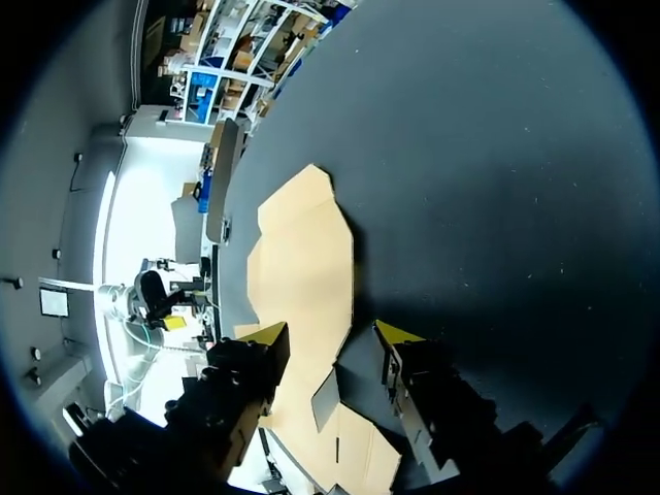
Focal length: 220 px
The photo places pixel (447, 174) at a depth of ninety-eight millimetres.
A straight line from pixel (205, 100) to pixel (179, 213) would be one thousand seven hundred twenty-six millimetres long.
The distance between the lens and pixel (494, 341) is seventy-one millimetres.
The Euclidean distance from pixel (208, 98) to pixel (391, 424) measures three thousand five hundred two millimetres.
